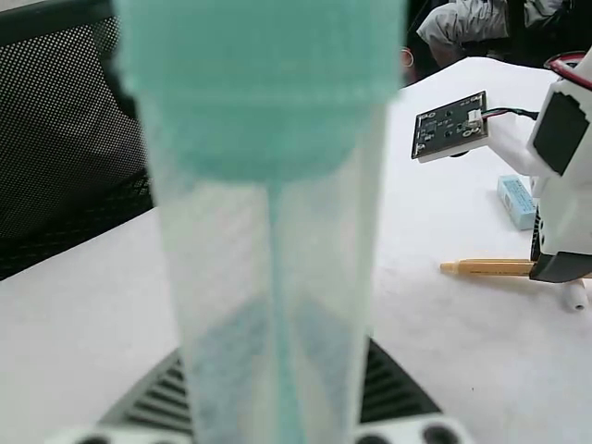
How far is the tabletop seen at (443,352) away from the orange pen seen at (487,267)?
3.1 inches

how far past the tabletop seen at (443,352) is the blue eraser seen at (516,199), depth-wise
3.3 inches

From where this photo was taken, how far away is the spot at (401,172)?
17.5 inches

